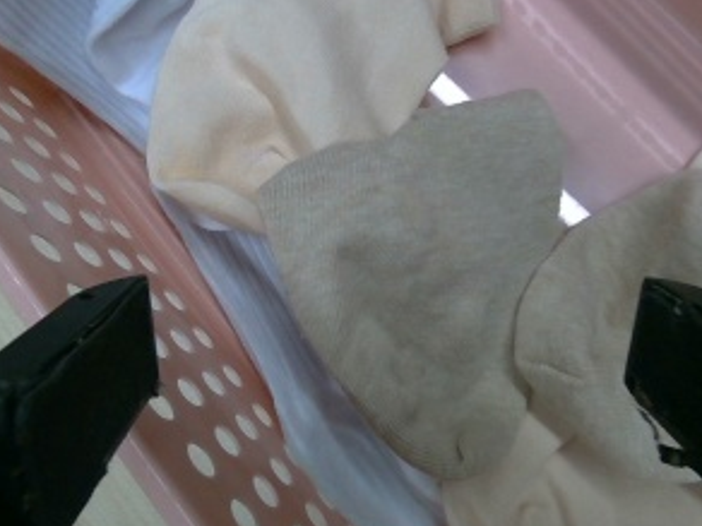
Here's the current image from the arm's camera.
1. What is the distance between the cream sock at column 304, row 58 and the grey-beige sock at column 426, row 275, measured point to point?
7.3 cm
2. The cream sock at column 304, row 58 — depth?
15.4 cm
3. Tell me the distance from the viewpoint to the white-blue striped cloth at column 272, row 373.
16.6 cm
4. Find the depth of the grey-beige sock at column 426, row 275.
14.5 cm
5. ok so point column 465, row 20 and point column 78, row 214, which one is further away from the camera in this shot
point column 465, row 20
